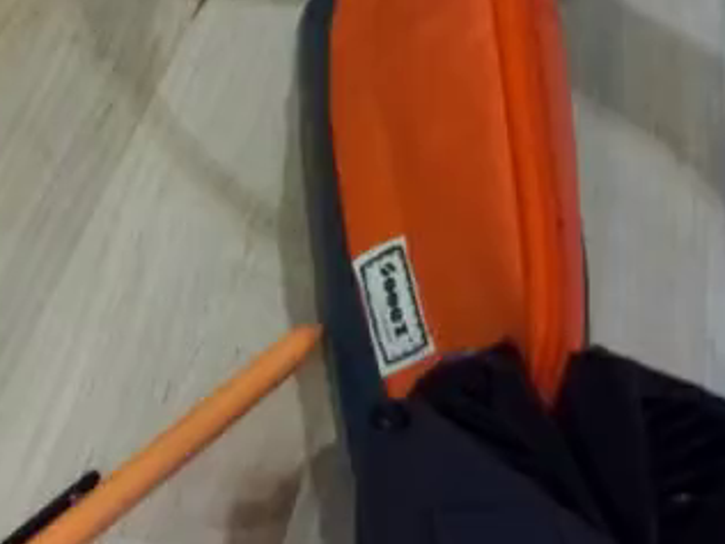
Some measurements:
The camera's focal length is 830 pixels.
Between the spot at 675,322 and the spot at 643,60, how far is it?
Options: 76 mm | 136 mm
136 mm
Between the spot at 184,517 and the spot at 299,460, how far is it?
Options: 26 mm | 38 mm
38 mm
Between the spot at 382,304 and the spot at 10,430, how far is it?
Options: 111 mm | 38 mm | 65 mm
111 mm
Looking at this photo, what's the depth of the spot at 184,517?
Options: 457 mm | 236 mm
236 mm
